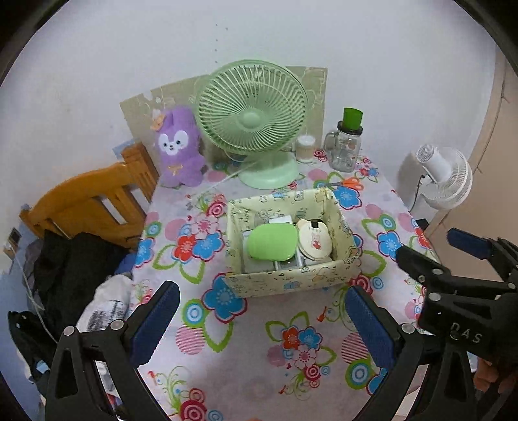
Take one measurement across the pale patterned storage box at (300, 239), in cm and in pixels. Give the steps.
True size: about 19.7 cm
Edge pixels: (226, 250), (352, 232)
Size in the image = sqrt((352 - 226)^2 + (250 - 232)^2) = 127 px
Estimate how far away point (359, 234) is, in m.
0.403
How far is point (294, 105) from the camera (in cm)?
30.5
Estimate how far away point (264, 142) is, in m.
0.368
